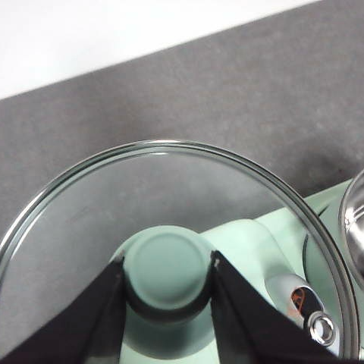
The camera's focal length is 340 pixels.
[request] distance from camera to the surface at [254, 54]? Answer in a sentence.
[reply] As far as I can tell, the surface at [254, 54] is 0.534 m from the camera.
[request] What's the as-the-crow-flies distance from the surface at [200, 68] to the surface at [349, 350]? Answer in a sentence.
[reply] The 3D distance between the surface at [200, 68] and the surface at [349, 350] comes to 0.452 m.
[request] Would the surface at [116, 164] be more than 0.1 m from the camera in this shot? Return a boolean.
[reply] True
